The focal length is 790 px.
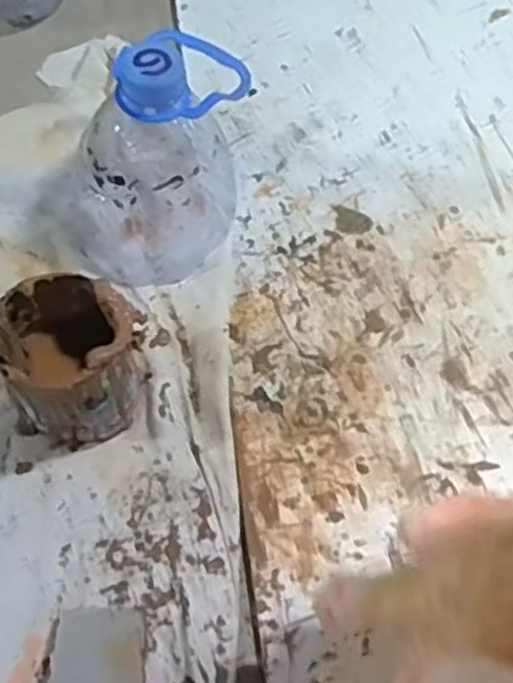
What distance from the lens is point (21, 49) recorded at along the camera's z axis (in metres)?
0.58

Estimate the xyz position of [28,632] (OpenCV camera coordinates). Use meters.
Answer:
(-0.104, 0.133, 0.359)

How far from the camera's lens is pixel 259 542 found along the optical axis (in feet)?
1.28

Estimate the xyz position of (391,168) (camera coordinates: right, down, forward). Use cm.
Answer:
(9.1, -11.7, 53.7)

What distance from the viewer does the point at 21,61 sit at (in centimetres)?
57.7

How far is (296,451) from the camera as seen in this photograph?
417 millimetres

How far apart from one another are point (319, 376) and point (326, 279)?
0.07m

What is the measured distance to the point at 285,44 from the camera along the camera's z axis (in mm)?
598

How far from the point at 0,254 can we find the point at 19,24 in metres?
0.23

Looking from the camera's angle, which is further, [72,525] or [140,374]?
[140,374]

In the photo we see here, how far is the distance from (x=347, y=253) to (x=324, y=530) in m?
0.18

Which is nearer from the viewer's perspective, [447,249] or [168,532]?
[168,532]

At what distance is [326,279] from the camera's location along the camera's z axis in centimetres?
48.2

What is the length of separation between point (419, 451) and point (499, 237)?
0.545 feet

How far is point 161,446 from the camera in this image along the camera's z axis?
40.6 cm

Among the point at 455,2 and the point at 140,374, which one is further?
the point at 455,2

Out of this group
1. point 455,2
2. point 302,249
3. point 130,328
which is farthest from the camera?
point 455,2

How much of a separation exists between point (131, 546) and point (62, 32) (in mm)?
412

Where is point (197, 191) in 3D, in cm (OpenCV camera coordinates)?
(-3.8, -9.7, 50.7)

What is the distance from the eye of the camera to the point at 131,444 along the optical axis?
1.357 ft

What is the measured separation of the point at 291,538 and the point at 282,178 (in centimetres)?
24.4

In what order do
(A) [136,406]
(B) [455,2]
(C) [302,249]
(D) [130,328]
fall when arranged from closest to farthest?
1. (D) [130,328]
2. (A) [136,406]
3. (C) [302,249]
4. (B) [455,2]

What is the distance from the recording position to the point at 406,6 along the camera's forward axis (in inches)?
25.06
